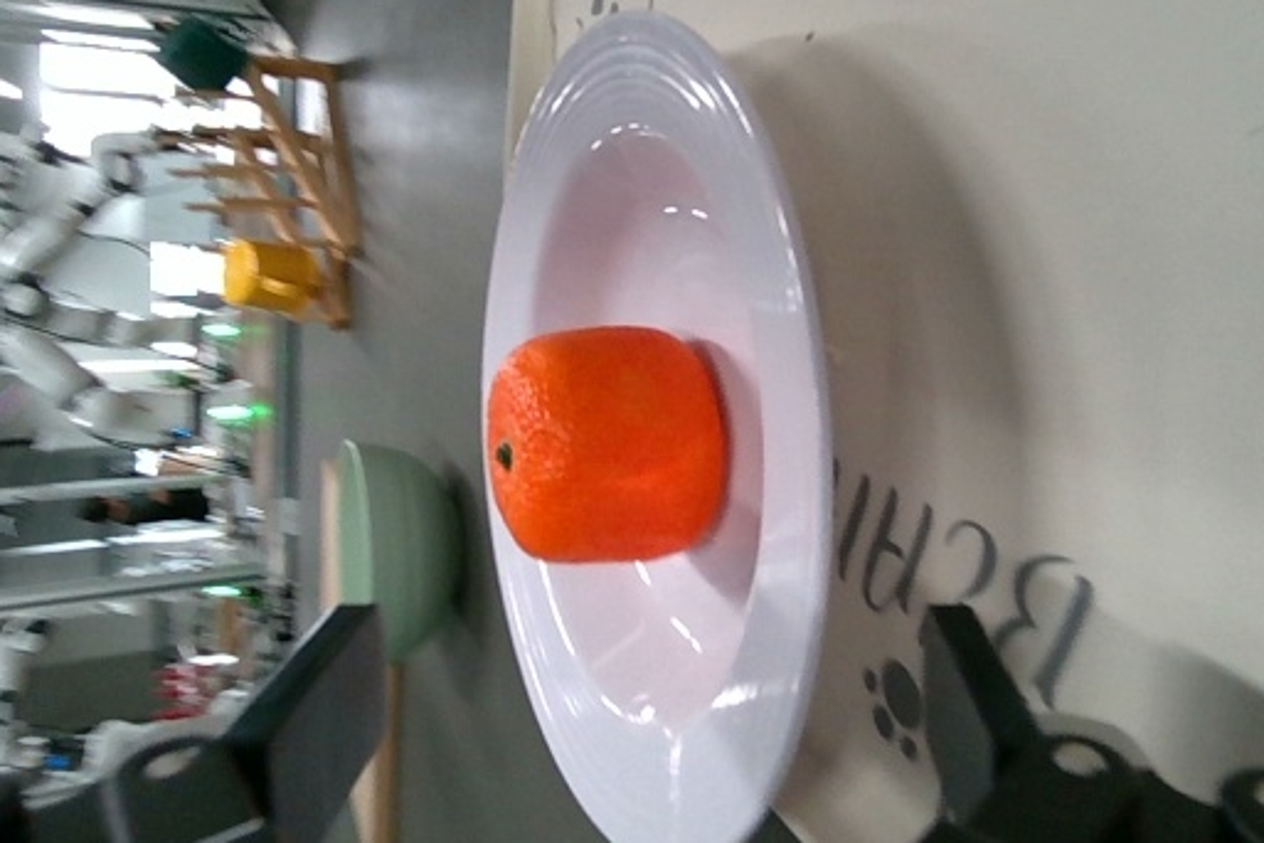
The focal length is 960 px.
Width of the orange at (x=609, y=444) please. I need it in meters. 0.063 meters
